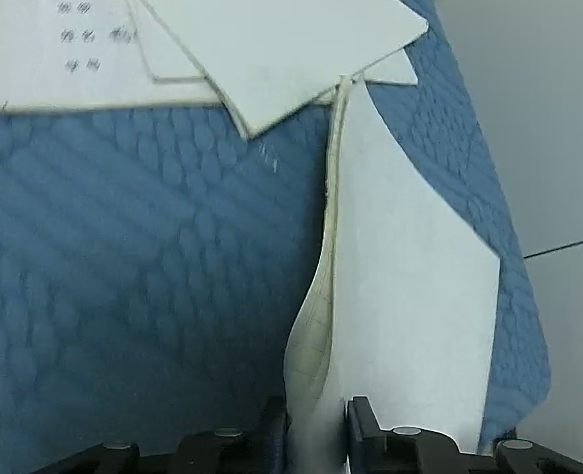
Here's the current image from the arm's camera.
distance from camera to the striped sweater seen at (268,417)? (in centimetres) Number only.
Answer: No striped sweater in this image.
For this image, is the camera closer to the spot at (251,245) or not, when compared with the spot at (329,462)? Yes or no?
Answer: No.
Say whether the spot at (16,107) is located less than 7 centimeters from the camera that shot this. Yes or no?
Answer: No.
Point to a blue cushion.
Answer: (85,240)
